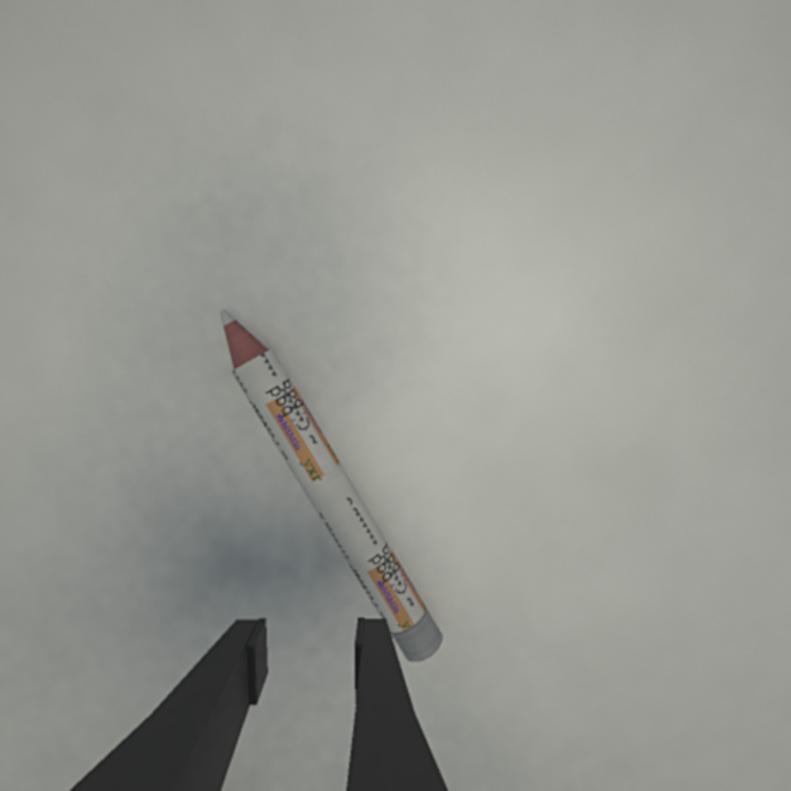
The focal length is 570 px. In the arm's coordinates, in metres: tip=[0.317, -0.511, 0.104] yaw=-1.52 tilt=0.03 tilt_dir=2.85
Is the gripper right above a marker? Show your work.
Marker: at (331, 492)
Where the gripper would land: (337, 546)
Gap right in the image ≈ -0.001 m
Gap up in the image ≈ 0.028 m
Image right, in the arm's axes = (cos(yaw), sin(yaw)) = (cos(-1.52), sin(-1.52)) = (0.051, -0.999)
Image up, in the arm's axes = (-sin(yaw), cos(yaw)) = (0.999, 0.051)
Move = gap right × image right + gap up × image up = -0.001 × (0.051, -0.999) + 0.028 × (0.999, 0.051) = (0.028, 0.002) m
New position = tip + move = (0.317, -0.511) + (0.028, 0.002) = (0.345, -0.509) m
Distance to move = √(0.028² + 0.002²) = 0.028 m
Lined up (within 0.02 m)? 0.028 ≥ 0.02, so no
